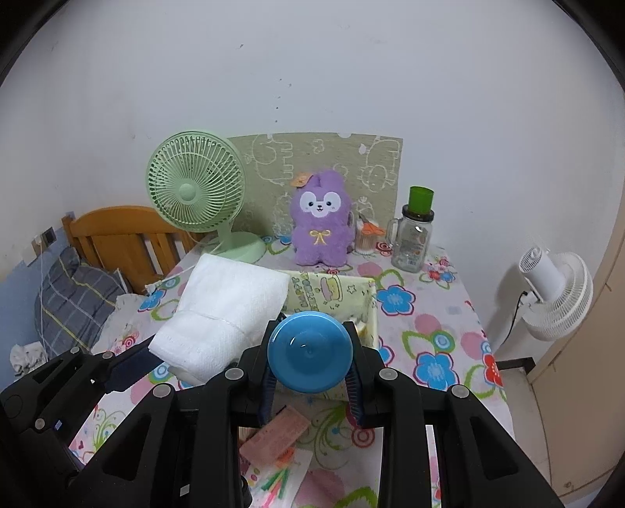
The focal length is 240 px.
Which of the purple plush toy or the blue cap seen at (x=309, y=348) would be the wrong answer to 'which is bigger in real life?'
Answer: The blue cap
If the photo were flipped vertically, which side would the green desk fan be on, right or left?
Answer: Left
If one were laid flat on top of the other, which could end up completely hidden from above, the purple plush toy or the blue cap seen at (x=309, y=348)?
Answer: The blue cap
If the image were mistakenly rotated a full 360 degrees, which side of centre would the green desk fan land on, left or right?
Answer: Left
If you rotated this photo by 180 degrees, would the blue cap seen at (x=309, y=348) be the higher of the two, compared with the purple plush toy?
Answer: Yes
